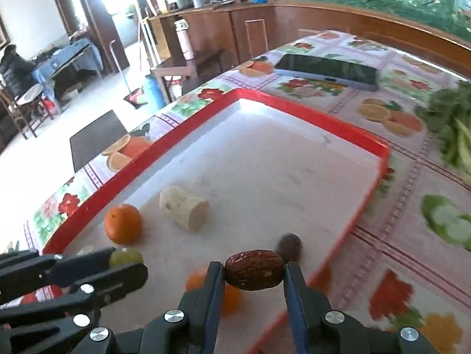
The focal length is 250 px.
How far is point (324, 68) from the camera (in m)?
0.341
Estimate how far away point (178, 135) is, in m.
0.263
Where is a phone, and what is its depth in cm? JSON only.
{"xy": [351, 74], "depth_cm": 32.6}
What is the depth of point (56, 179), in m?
1.551
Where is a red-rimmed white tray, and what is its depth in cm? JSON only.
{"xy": [276, 167], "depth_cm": 23.8}
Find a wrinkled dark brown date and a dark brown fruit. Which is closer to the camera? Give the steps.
Wrinkled dark brown date: pixel (258, 268), depth ≈ 11.4 cm
Dark brown fruit: pixel (290, 246), depth ≈ 17.3 cm
Comparison: 11.4 < 17.3
Closer to the camera: wrinkled dark brown date
